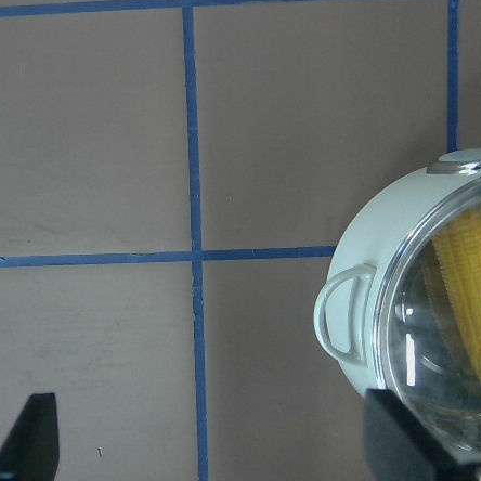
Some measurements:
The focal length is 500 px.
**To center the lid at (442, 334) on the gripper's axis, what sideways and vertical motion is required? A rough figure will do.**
23 centimetres to the right / 7 centimetres down

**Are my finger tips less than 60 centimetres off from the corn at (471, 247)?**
Yep

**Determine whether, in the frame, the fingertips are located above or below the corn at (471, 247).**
Below

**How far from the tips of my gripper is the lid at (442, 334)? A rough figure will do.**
36 centimetres

